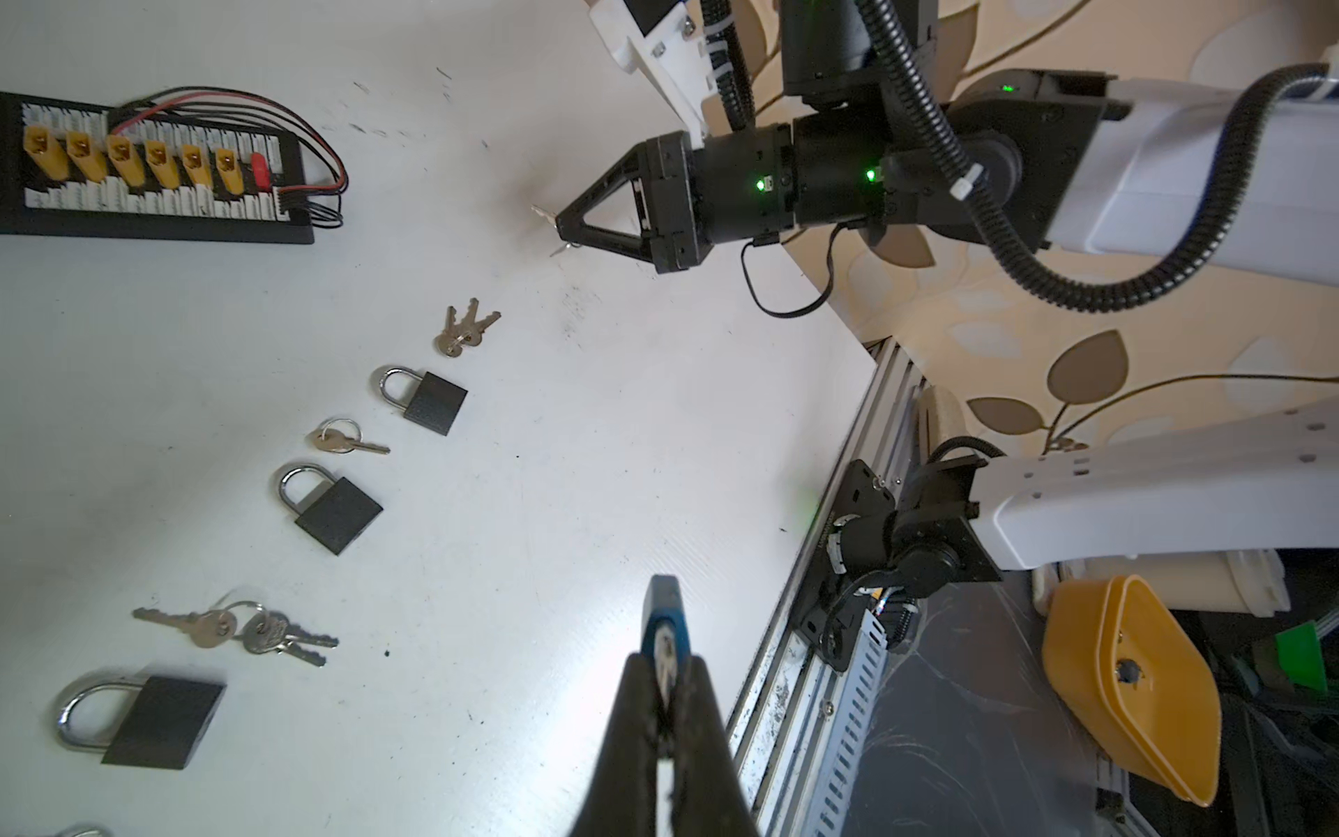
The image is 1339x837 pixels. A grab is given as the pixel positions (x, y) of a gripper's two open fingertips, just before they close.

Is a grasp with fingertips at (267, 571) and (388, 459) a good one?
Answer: Yes

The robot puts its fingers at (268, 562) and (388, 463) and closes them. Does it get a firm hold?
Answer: Yes

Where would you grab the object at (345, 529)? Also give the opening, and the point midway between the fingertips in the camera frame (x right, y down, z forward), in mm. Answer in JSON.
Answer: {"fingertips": [[280, 545], [364, 467]], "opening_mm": 54, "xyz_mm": [-197, 46, 266]}

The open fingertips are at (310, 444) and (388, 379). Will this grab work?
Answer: No

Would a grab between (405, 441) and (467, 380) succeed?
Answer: Yes

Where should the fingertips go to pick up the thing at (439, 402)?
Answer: [[411, 439], [451, 374]]

